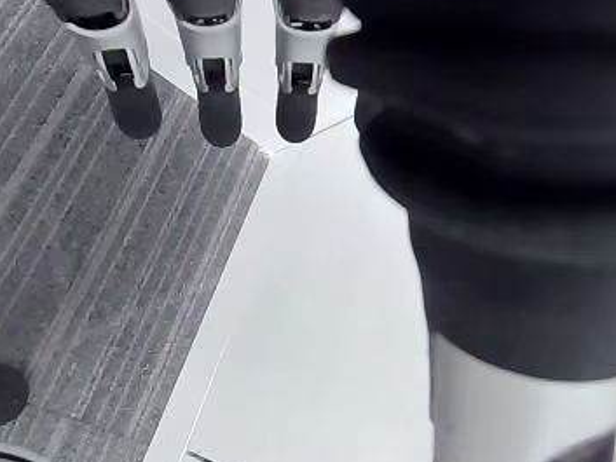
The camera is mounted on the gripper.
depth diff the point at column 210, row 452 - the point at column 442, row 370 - 49.9 cm
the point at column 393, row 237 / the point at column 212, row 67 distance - 35.2 cm
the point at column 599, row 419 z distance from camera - 7.0 cm
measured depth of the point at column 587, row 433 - 7.0 cm
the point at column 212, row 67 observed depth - 17.4 cm
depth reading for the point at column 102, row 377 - 57.3 cm
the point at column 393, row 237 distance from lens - 50.1 cm
